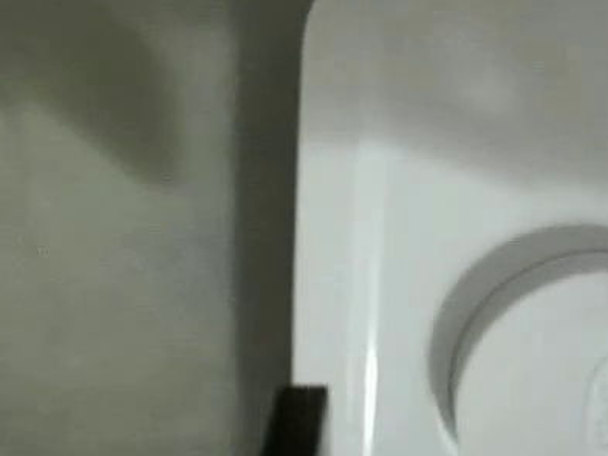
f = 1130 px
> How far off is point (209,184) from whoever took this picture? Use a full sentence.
The camera depth at point (209,184) is 223 mm.
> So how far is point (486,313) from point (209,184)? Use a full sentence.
The straight-line distance between point (486,313) and point (209,184) is 59 mm.
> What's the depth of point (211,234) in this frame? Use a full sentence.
Point (211,234) has a depth from the camera of 225 mm.
